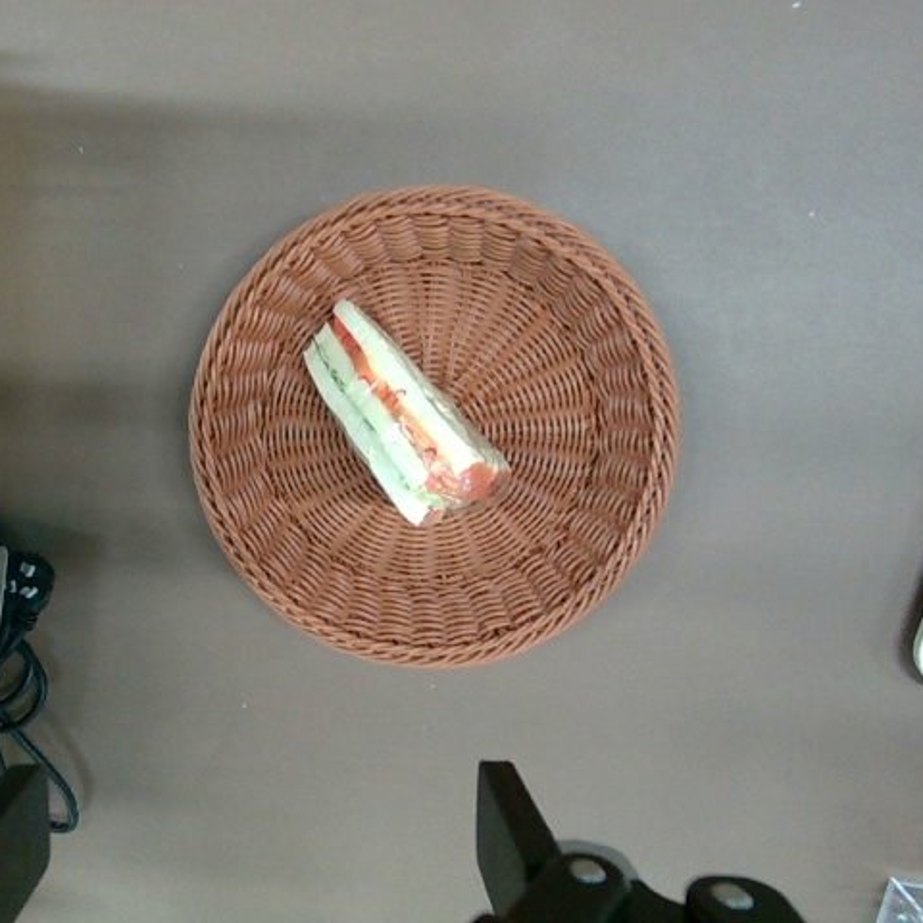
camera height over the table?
It's 50.0 cm up.

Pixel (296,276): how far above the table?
Its height is 4.3 cm.

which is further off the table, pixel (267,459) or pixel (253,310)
Pixel (253,310) is higher.

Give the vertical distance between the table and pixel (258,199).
Its height is 0.0 cm.

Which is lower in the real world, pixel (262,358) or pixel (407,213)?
It's pixel (262,358).

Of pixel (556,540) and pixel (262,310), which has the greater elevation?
Pixel (262,310) is higher.

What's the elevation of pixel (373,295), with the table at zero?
Its height is 1.5 cm.

